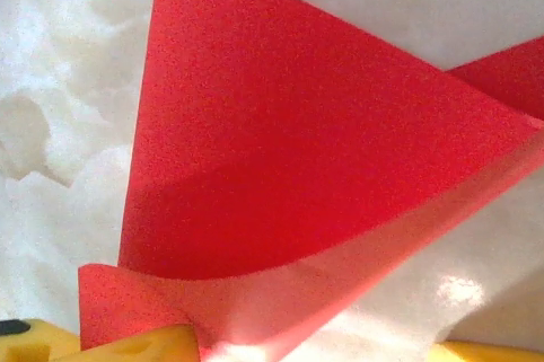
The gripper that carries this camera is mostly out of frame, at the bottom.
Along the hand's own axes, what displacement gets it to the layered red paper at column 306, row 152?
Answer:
0.6 cm left, 4.1 cm up and 0.8 cm forward
